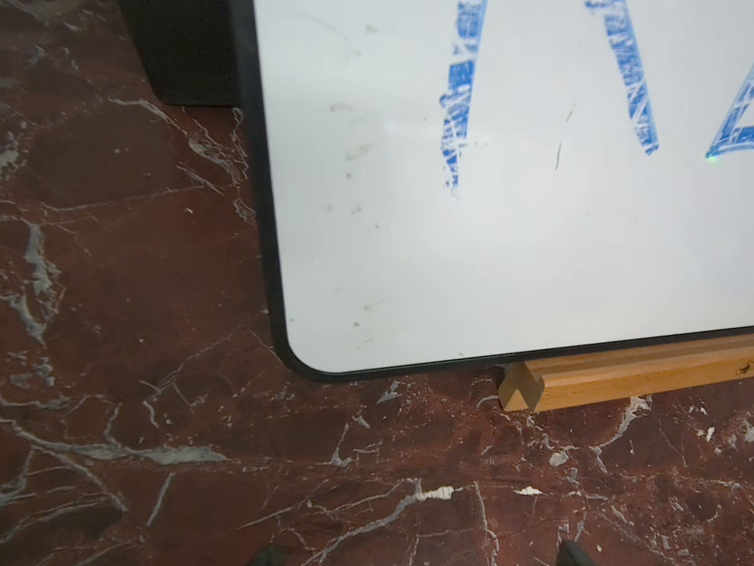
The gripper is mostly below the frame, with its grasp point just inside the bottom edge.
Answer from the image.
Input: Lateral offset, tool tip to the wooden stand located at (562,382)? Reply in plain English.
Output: Lining my fingers up with the wooden stand takes a sideways move of 66 millimeters right.
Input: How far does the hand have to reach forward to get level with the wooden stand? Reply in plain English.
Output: The wooden stand lies ahead of the gripper tips, along the gripper axis, by 92 millimeters.
